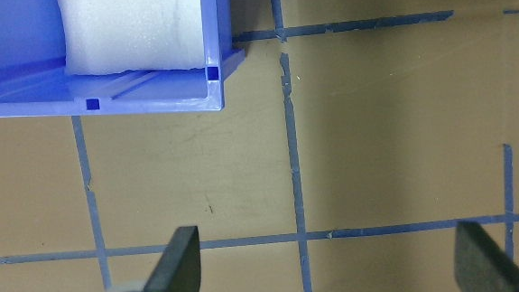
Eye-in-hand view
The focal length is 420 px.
Q: how far are the fingertips from the glossy blue plastic bin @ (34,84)?
Approximately 32.6 cm
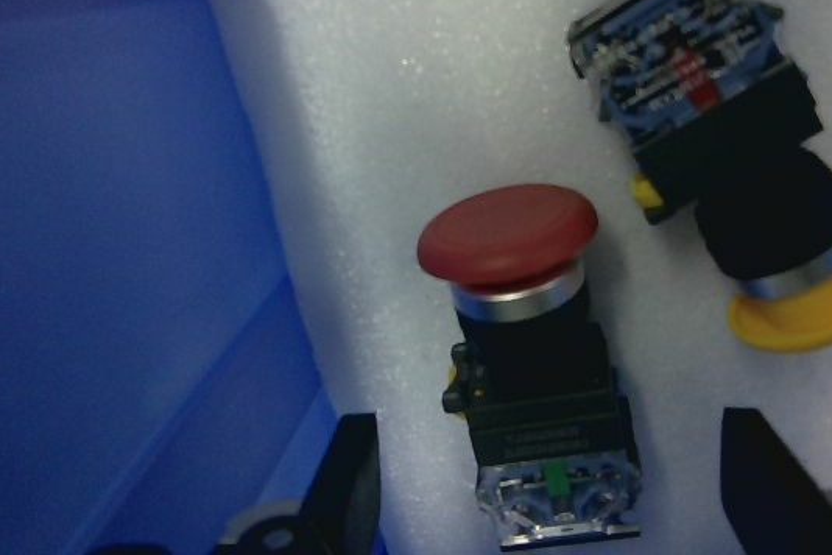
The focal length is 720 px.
Q: how far are the fingertips from the red button?
Approximately 4.6 cm
